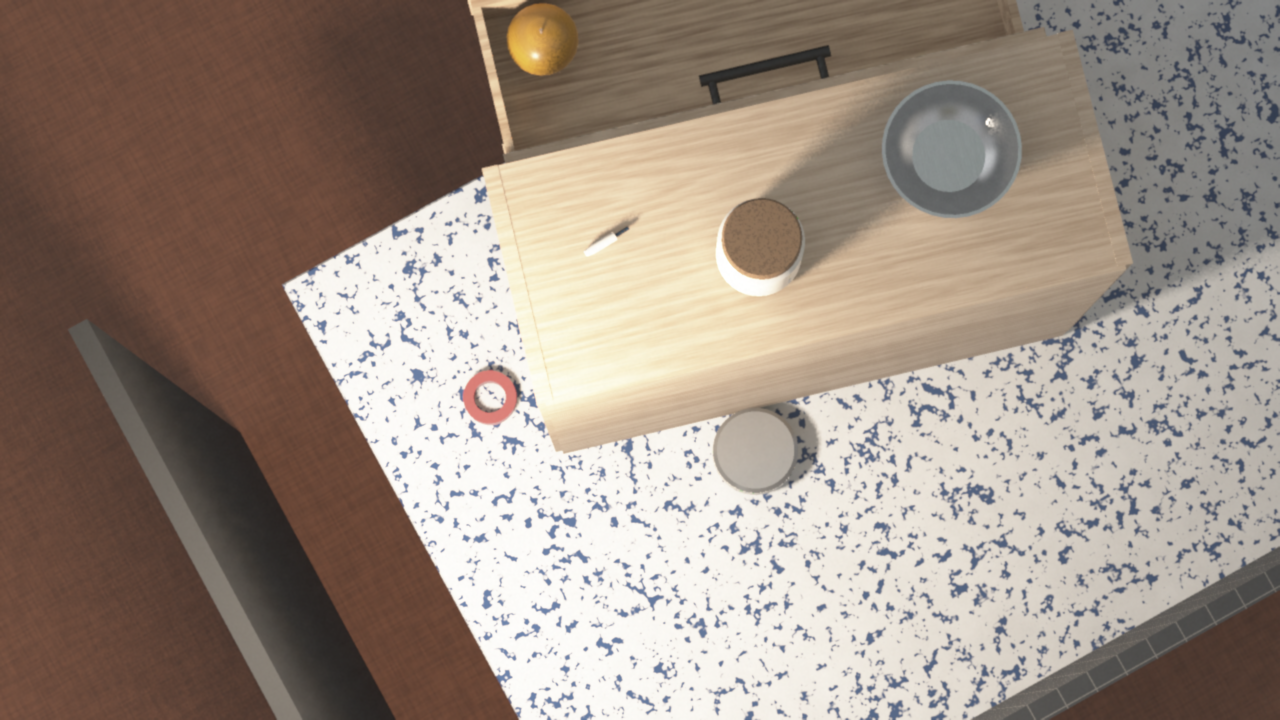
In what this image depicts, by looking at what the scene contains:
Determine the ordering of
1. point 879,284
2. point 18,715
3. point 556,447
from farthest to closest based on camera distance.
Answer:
point 18,715 → point 556,447 → point 879,284

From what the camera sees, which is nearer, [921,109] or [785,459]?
[921,109]

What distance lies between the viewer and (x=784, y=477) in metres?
3.251

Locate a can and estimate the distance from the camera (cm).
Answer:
(755, 451), 325.3 cm

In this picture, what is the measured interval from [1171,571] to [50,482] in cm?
153.0

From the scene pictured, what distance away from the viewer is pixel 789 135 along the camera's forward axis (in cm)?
285.6

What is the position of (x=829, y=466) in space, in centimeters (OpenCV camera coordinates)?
(19.0, 10.7, 328.6)

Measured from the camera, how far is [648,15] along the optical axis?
3050 mm

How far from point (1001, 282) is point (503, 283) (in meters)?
0.653

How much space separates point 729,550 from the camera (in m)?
3.277

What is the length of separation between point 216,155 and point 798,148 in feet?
4.850

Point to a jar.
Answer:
[760,246]

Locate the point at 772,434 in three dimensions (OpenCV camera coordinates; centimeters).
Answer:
(13.2, 7.4, 325.5)

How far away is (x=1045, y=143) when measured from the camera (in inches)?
112.33

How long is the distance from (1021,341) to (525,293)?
25.02 inches

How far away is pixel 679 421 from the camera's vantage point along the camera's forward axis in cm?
324.0

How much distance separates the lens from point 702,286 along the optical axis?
2.841 metres

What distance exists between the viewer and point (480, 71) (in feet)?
13.702

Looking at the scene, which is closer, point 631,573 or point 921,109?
point 921,109
